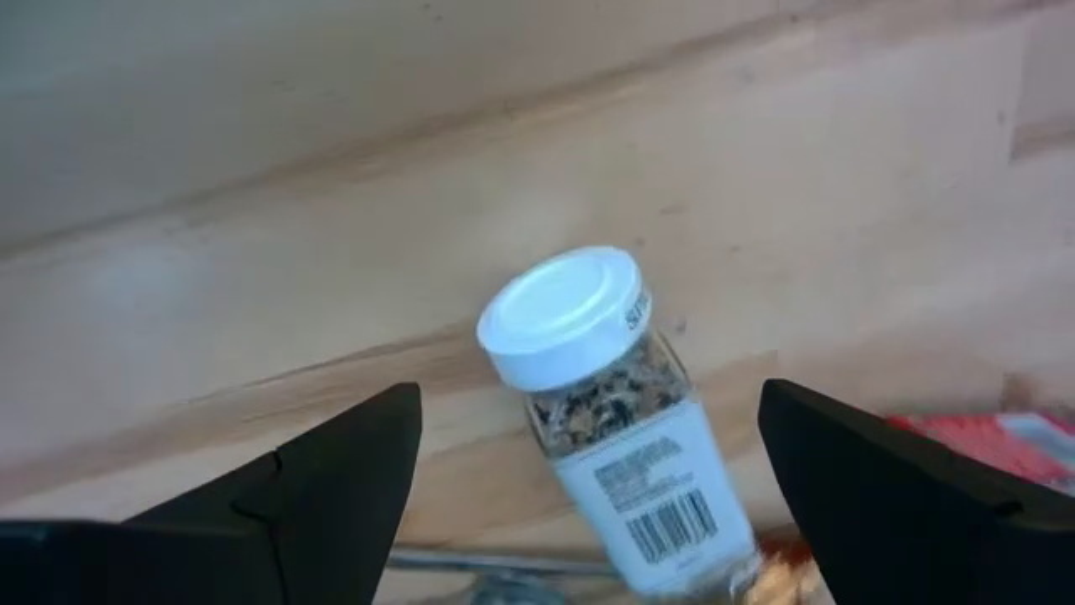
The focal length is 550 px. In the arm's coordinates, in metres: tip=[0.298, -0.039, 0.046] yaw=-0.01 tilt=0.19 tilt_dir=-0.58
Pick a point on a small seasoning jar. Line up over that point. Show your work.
Small seasoning jar: at (576, 350)
Where the gripper would land: (574, 359)
Gap right in the image ≈ 0.001 m
Gap up in the image ≈ 0.002 m
Image right, in the arm's axes = (cos(yaw), sin(yaw)) = (cos(-0.01), sin(-0.01)) = (1.000, -0.010)
Image up, in the arm's axes = (-sin(yaw), cos(yaw)) = (0.010, 1.000)
Move = gap right × image right + gap up × image up = 0.001 × (1.000, -0.010) + 0.002 × (0.010, 1.000) = (0.001, 0.002) m
Goal = tip + move = (0.298, -0.039) + (0.001, 0.002) = (0.299, -0.037) m
Length of the move = √(0.001² + 0.002²) = 0.002 m
Already lined up (within 0.02 m)? 0.002 < 0.02, so yes
